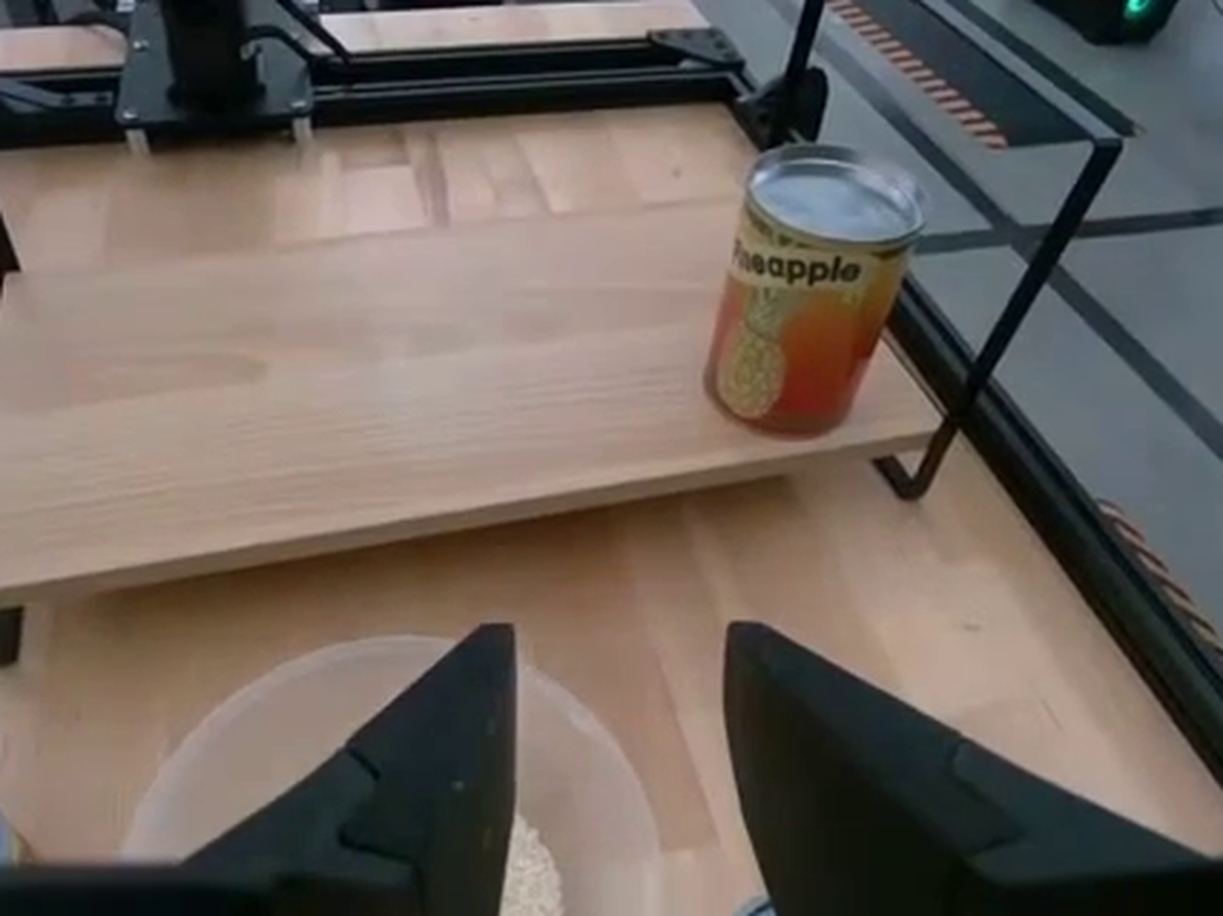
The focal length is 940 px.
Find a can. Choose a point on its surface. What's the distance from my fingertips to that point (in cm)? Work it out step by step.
Where the fingertips would meet: pixel (640, 672), depth ~ 10.9 cm
Can: pixel (831, 213), depth ~ 34.6 cm
Forward = object depth - fingertip depth = 34.6 - 10.9 = 23.7 cm
Right of the fingertips ~ 9.4 cm
Down from the fingertips ~ -12.9 cm
Straight-line distance = sqrt(forward**2 + right**2 + down**2) = sqrt(23.7**2 + 9.4**2 + (-12.9)**2) = 28.6 cm
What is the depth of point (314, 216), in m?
0.58
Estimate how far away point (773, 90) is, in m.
0.65
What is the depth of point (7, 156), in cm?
60.5
